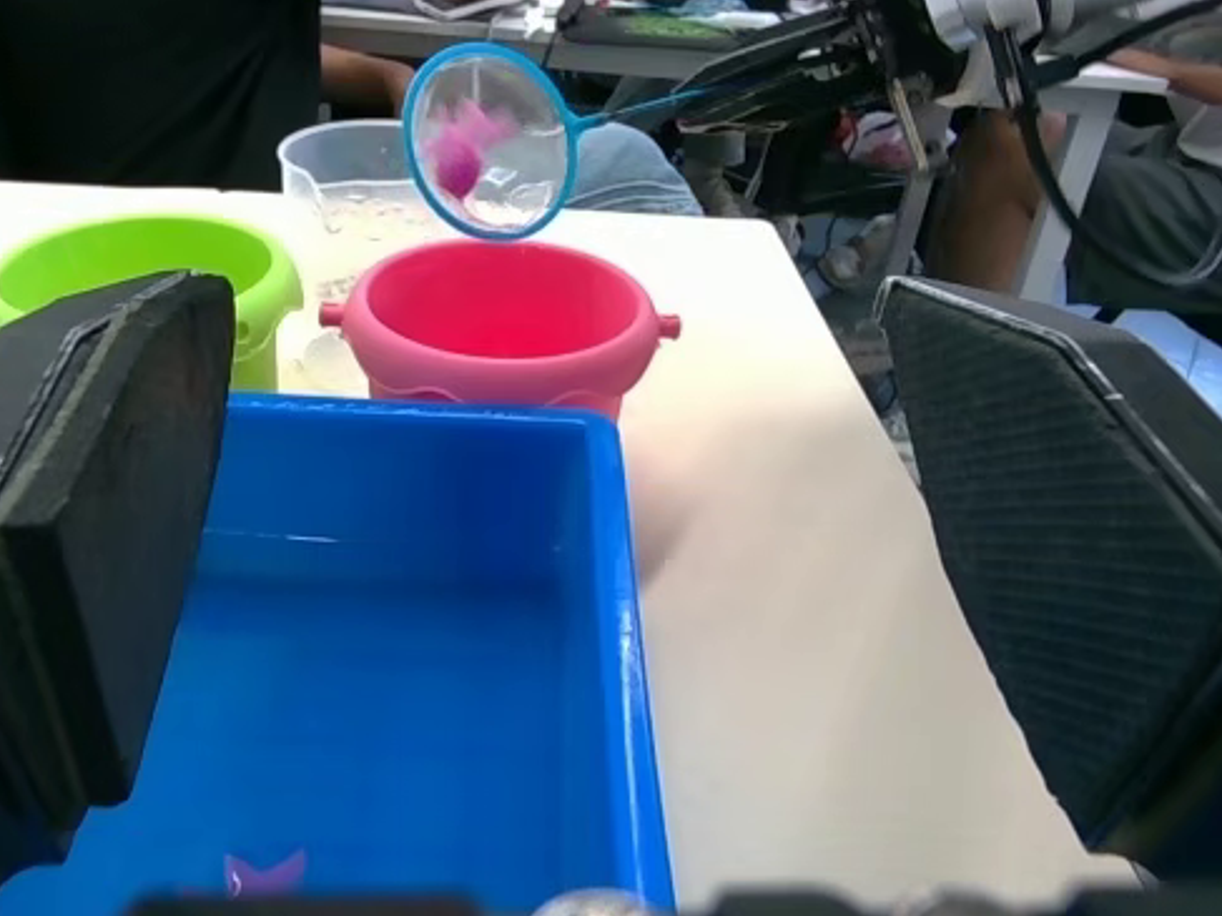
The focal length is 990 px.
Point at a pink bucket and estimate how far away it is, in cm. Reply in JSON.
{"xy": [480, 322], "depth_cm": 41.9}
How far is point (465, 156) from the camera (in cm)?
41.5
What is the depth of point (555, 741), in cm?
28.4
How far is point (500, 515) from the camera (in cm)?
32.9
